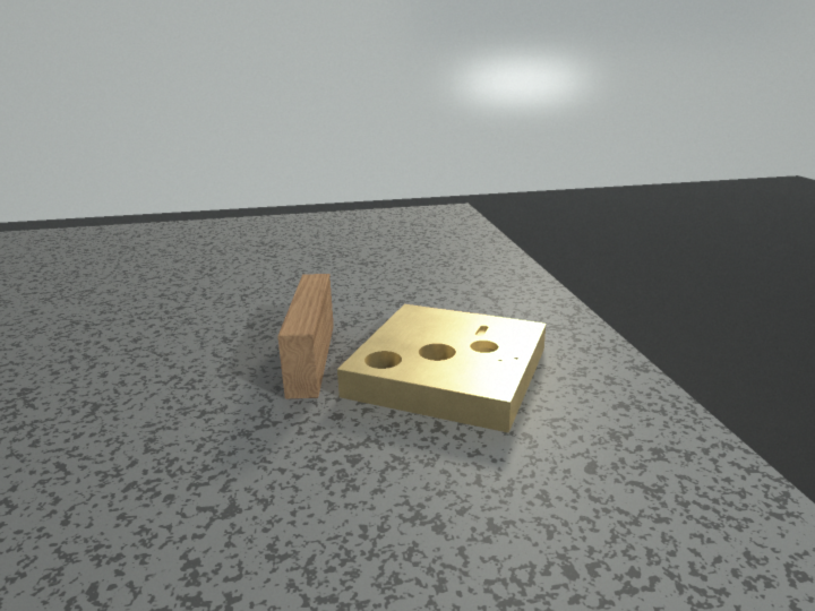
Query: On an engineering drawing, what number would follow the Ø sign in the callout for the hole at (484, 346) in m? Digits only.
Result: 0.029
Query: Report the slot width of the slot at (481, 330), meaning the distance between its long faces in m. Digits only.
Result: 0.010
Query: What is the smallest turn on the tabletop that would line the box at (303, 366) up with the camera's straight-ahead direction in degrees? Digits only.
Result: 1
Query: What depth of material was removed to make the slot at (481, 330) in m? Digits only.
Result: 0.005
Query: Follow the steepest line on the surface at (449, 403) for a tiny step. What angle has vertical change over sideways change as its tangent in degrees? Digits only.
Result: 90
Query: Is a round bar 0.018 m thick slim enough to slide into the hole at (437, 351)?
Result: Yes
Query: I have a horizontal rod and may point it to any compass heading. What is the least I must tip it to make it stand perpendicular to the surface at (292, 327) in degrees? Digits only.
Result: 90
